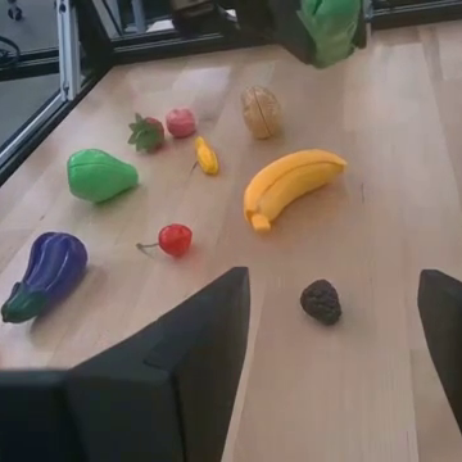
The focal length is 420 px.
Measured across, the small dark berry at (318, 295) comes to 27 mm.
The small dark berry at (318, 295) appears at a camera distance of 258 mm.
